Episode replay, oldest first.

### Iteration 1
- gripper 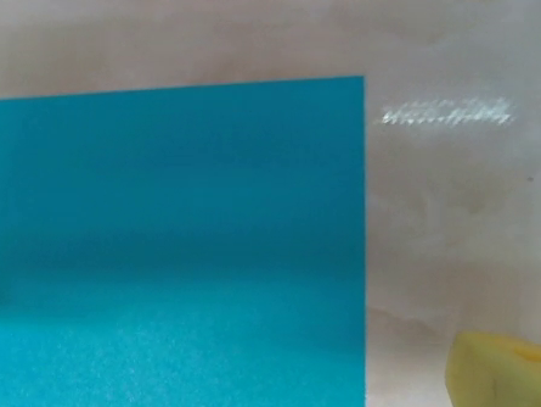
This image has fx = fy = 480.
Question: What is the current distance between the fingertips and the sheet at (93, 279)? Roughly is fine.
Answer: About 0.03 metres


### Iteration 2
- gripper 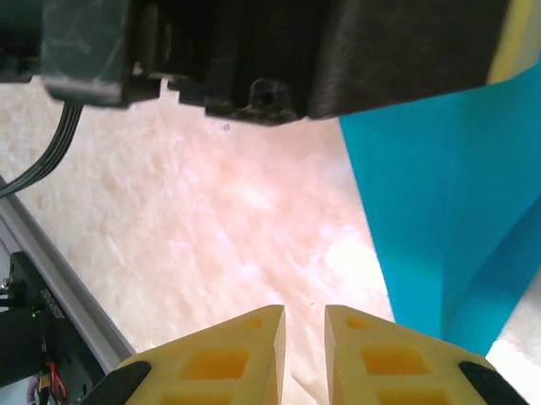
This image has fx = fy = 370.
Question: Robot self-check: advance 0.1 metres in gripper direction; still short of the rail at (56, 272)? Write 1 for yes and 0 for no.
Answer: 1

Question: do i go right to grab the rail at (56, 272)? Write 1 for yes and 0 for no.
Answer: 0


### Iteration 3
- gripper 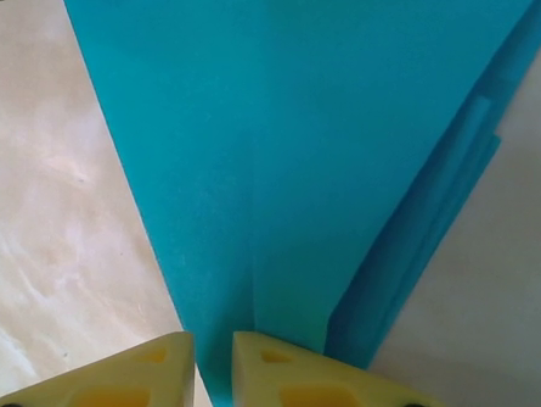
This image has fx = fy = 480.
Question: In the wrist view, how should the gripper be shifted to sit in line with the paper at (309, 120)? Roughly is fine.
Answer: 0.02 metres to the right, 0.04 metres up


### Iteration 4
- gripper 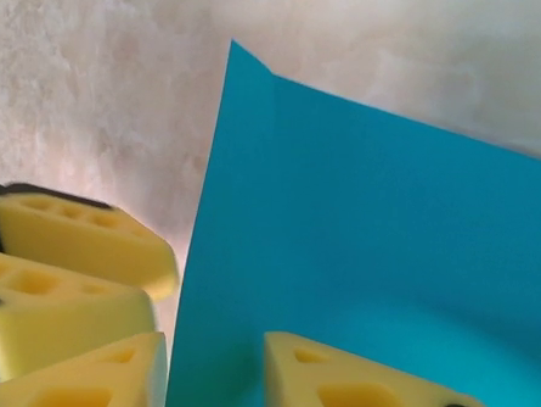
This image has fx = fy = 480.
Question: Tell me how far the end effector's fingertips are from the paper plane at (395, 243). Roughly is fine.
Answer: About 0.06 metres

